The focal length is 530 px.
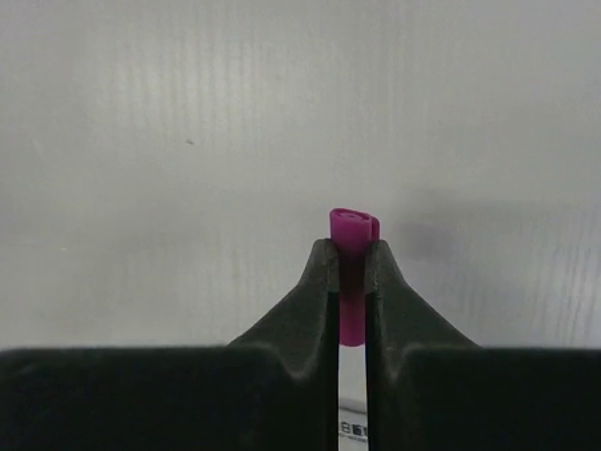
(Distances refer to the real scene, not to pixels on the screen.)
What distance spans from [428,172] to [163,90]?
9.9cm

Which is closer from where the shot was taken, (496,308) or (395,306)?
(395,306)

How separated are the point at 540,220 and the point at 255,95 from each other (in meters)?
0.106

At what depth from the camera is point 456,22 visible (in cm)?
15.7

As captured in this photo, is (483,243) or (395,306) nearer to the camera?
(395,306)

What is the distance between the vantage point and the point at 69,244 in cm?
22.0

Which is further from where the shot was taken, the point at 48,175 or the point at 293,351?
the point at 48,175

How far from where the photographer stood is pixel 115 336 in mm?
226

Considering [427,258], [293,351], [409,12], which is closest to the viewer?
[293,351]

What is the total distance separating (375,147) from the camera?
175mm

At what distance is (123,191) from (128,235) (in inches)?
0.69

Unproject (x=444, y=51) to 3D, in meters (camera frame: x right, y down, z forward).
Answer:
(0.046, -0.055, 0.160)

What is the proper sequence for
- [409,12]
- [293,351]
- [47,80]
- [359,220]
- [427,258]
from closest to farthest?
[293,351], [359,220], [409,12], [427,258], [47,80]

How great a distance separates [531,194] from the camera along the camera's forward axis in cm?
16.4

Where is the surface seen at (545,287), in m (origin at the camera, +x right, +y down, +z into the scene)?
(0.083, 0.021, 0.171)

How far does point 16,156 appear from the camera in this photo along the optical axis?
216 mm

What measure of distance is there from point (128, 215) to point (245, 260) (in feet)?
0.162

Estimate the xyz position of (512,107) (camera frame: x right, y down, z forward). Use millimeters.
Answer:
(67, -38, 159)

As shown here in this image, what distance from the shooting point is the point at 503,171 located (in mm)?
165

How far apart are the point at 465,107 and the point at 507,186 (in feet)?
0.096

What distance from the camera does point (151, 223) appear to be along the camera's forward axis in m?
0.207

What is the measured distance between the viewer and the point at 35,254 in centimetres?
22.6

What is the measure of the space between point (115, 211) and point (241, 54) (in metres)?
0.080
